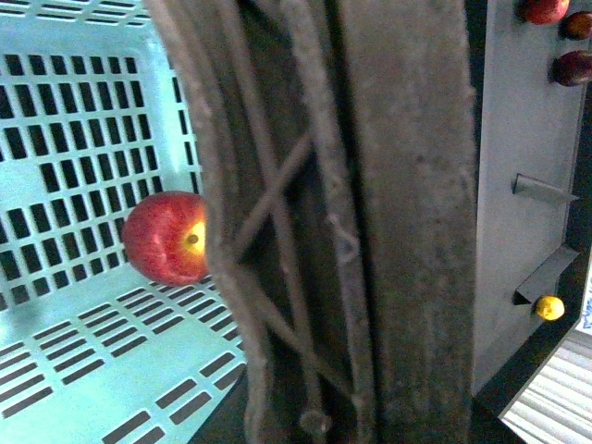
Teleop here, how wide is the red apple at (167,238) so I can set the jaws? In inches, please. 2.1 in.
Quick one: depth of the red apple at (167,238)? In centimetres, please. 26.4 cm.
